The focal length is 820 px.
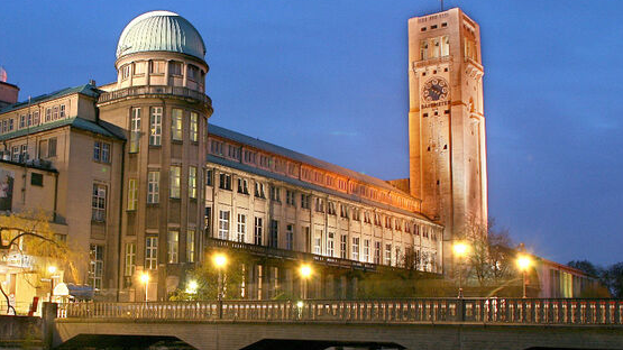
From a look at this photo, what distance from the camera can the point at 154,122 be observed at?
75.2m

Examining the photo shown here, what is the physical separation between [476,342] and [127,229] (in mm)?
44991

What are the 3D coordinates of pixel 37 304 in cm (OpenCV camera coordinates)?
(-2058, 974, 6189)

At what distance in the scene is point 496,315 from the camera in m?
36.2

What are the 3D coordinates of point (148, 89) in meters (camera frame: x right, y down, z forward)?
(-14.79, -7.81, 74.68)

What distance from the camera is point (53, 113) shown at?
77.7 meters

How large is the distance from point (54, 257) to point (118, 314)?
11281mm

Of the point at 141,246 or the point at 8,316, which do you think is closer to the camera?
the point at 8,316

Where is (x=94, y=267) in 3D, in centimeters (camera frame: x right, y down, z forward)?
(-1923, 822, 7302)

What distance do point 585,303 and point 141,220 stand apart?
4777 centimetres

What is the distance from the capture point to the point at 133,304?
5289 cm

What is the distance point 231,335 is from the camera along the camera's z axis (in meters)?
46.6

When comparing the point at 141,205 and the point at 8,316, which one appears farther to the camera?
the point at 141,205

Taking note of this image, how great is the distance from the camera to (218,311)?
47841mm

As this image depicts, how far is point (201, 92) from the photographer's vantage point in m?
78.2

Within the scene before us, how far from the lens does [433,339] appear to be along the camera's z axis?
37945mm

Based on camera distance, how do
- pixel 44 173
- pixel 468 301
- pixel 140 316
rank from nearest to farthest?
pixel 468 301
pixel 140 316
pixel 44 173

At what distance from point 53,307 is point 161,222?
17761 millimetres

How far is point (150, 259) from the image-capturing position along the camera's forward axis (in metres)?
72.6

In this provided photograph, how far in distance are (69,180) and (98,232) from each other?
5482mm

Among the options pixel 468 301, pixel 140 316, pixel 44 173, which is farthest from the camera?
pixel 44 173

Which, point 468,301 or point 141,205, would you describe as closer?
point 468,301

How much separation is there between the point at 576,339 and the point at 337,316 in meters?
13.1
